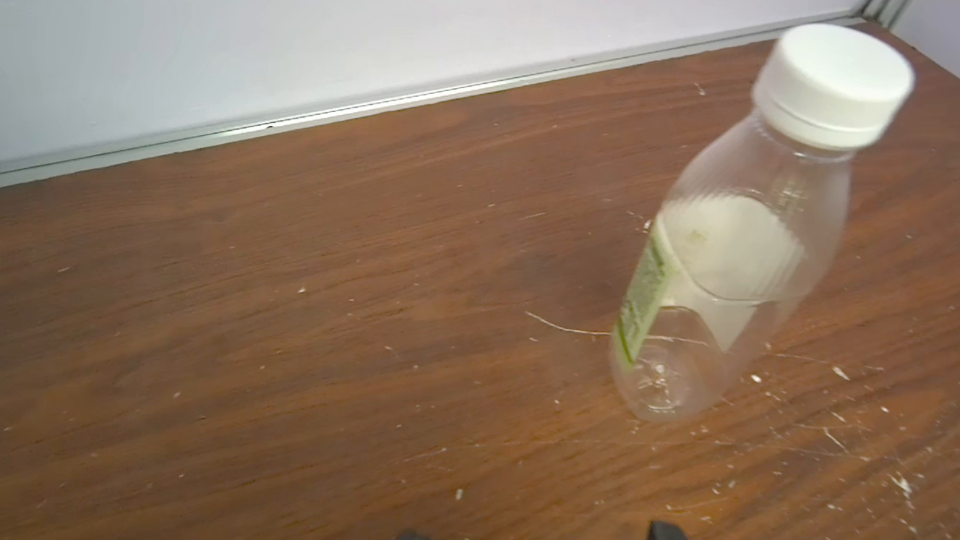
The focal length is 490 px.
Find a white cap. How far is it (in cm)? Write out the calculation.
Location: (832, 85)
Edge pixels: (770, 54), (891, 121)
Apparent size = √((891 − 770)² + (121 − 54)²) = 138 px
Actual size ≈ 4.1 cm
Depth = focal length × actual size ÷ apparent size = 490 × 4.1 ÷ 138 = 14.6 cm
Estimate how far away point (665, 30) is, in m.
0.536
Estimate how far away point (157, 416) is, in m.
0.273
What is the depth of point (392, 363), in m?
0.300
